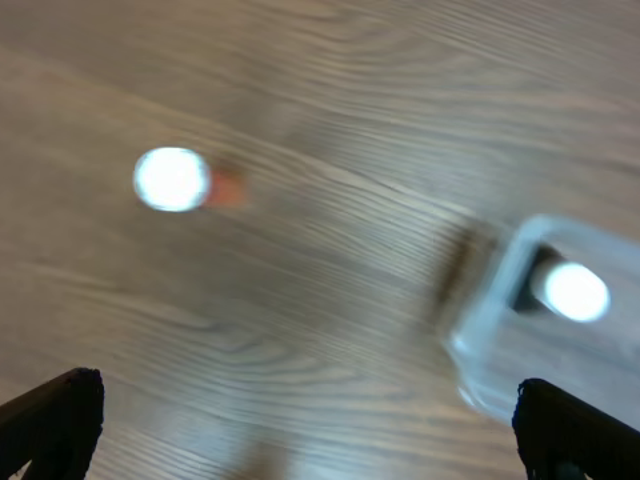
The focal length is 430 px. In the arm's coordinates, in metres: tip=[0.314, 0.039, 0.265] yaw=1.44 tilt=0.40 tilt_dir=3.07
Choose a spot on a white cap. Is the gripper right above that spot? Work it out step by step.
White cap: at (170, 172)
Where the gripper would land: (313, 264)
Gap right in the image ~ -0.078 m
Gap up in the image ~ 0.062 m
Image right, in the arm's axes = (cos(yaw), sin(yaw)) = (cos(1.44), sin(1.44)) = (0.130, 0.991)
Image up, in the arm's axes = (-sin(yaw), cos(yaw)) = (-0.991, 0.130)
Move = gap right * image right + gap up * image up = -0.078 * (0.130, 0.991) + 0.062 * (-0.991, 0.130) = (-0.072, -0.069) m
Target = tip + move = (0.314, 0.039) + (-0.072, -0.069) = (0.242, -0.030) m
Length of the move = sqrt((-0.072)**2 + (-0.069)**2) = 0.100 m
Lined up (within 0.02 m)? 0.100 >= 0.02, so no
